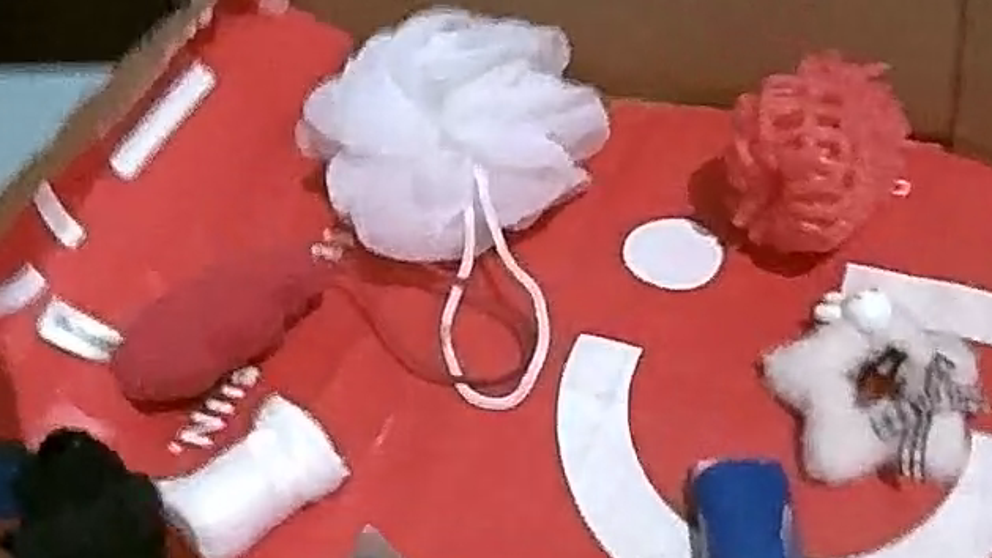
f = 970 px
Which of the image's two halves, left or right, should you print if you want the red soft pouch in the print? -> left
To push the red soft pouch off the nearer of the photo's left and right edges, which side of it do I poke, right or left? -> right
